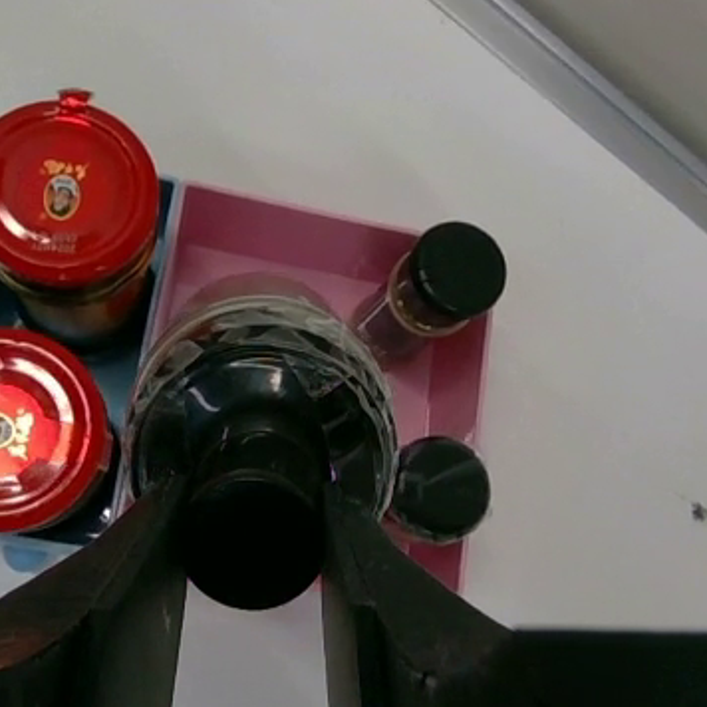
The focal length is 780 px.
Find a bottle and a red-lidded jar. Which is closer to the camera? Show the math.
Bottle: pixel (449, 281), depth ~ 31.4 cm
Red-lidded jar: pixel (2, 439), depth ~ 24.6 cm
Depths: 24.6 < 31.4
Closer to the camera: red-lidded jar
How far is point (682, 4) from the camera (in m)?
0.414
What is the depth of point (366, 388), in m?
0.162
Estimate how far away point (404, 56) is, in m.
0.454
